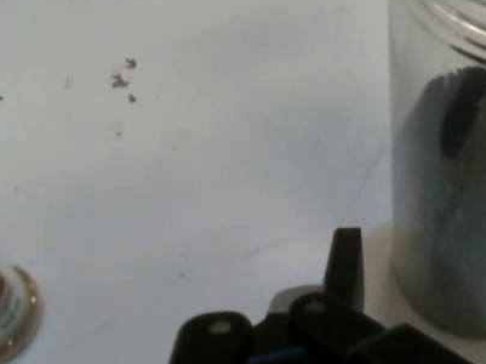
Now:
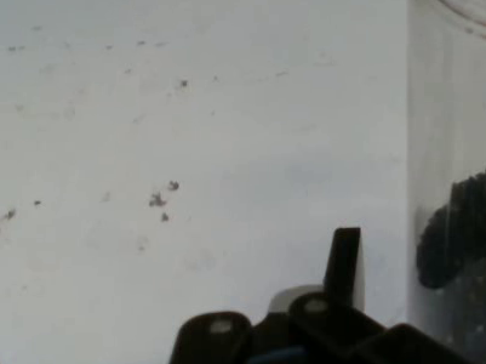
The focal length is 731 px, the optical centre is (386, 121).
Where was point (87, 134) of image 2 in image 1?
[24, 14]
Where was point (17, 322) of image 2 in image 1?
[20, 222]
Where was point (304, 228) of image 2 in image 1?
[269, 95]
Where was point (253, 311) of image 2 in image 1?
[239, 183]
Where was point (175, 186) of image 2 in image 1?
[132, 63]
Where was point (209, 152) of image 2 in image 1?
[156, 22]
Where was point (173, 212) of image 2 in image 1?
[138, 93]
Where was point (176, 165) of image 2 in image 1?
[127, 41]
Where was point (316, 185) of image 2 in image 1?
[272, 47]
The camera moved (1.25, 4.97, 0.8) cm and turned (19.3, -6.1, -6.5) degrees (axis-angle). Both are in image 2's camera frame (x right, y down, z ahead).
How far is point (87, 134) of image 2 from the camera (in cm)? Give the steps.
Match in image 1: (24, 14)
Lens distortion: too large to triangulate
Depth by eye ≈ 36.9 cm
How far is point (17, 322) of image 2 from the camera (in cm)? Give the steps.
Match in image 1: (20, 222)
Lens distortion: too large to triangulate
Depth by eye ≈ 27.7 cm
